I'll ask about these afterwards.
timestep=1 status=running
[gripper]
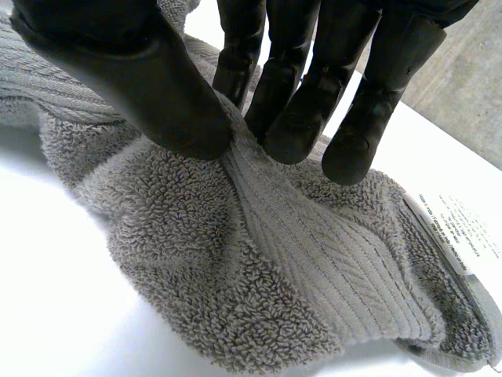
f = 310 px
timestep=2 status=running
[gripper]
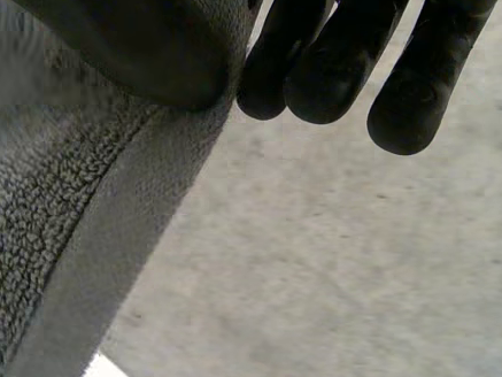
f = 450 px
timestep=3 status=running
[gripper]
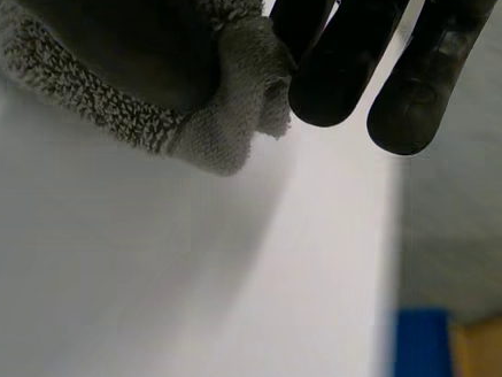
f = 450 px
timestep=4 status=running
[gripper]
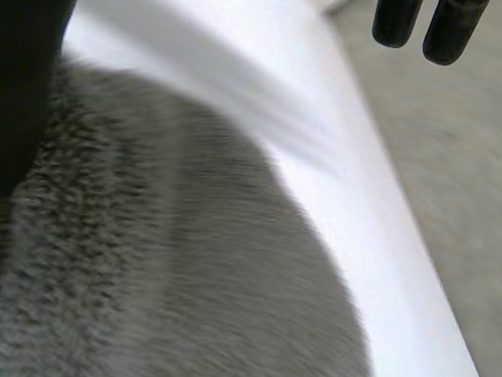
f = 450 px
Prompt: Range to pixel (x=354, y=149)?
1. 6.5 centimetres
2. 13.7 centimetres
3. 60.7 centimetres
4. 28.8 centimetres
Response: 3

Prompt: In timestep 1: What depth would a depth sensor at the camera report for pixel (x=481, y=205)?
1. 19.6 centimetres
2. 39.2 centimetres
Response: 2

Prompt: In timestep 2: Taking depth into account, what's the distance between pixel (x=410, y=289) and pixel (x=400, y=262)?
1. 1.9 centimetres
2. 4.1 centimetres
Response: 2

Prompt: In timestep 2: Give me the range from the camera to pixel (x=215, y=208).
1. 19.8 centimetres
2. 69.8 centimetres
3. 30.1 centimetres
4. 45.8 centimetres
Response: 2

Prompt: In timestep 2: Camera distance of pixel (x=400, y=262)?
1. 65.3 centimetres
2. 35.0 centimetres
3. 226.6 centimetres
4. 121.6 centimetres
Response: 1

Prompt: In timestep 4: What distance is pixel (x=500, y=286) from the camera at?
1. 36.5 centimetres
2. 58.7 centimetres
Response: 2

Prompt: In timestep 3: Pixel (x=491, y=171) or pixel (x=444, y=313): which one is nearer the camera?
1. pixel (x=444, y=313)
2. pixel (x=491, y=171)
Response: 2

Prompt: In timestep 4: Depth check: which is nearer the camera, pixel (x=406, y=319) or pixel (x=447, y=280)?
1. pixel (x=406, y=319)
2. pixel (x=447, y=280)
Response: 1

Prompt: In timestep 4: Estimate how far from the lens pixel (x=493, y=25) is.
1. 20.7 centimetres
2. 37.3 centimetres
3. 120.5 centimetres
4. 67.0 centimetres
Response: 4

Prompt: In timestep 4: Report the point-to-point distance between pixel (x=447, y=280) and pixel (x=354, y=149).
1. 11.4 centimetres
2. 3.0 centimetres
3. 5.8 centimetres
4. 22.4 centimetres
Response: 4

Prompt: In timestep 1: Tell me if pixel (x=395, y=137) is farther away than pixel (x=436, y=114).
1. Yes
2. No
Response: 2

